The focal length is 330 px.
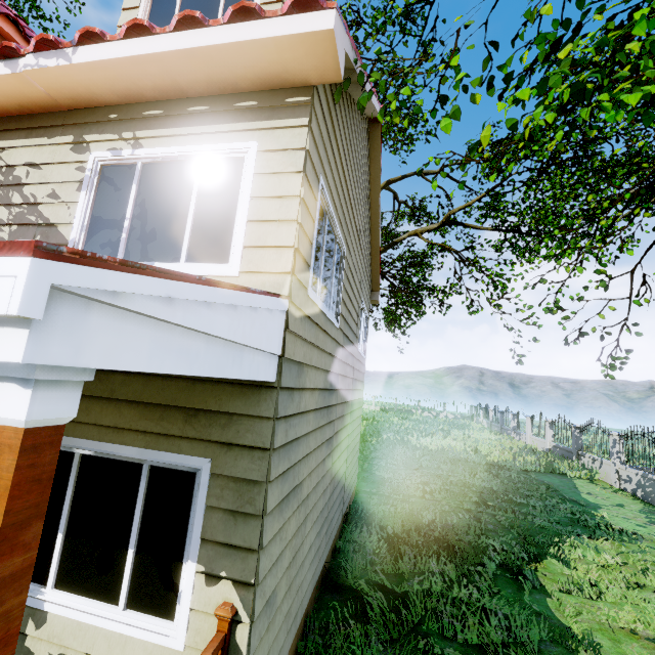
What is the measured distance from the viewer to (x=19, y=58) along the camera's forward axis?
3.46 metres

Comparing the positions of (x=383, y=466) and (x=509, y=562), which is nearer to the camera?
(x=509, y=562)

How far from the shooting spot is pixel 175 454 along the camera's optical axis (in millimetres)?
2807

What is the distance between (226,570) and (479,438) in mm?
24890

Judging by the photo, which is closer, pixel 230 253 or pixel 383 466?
pixel 230 253

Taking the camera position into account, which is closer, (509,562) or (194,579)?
(194,579)

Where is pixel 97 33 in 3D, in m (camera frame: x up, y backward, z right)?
(3.01, -3.35, -2.35)

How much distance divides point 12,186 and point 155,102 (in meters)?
1.97

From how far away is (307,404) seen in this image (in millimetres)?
3664

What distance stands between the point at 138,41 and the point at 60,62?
2.94ft

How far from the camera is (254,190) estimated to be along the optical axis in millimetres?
3150

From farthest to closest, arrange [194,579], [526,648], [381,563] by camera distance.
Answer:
[381,563] > [526,648] > [194,579]

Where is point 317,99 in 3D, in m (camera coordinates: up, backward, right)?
(2.36, -3.40, -0.10)

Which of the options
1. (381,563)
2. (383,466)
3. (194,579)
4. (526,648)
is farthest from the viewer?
(383,466)

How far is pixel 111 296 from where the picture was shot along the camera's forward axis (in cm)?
111

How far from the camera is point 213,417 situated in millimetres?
2816

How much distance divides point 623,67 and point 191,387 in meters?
5.44

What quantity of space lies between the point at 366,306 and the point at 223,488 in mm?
7857

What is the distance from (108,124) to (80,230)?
4.24ft

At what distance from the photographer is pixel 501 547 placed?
7246 millimetres

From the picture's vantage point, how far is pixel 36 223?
363 cm

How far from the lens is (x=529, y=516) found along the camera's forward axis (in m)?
9.09

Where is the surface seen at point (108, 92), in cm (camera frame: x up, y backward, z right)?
(256, -357, -238)
